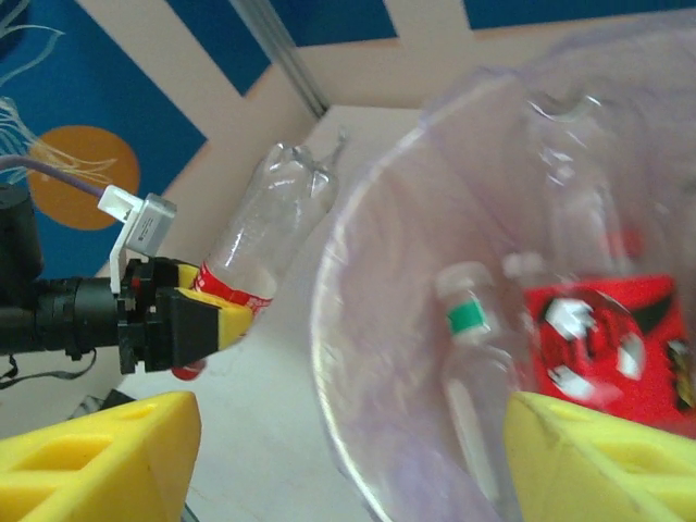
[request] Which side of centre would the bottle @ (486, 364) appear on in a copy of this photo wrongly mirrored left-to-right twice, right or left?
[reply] right
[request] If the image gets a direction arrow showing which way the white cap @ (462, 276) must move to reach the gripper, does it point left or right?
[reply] left
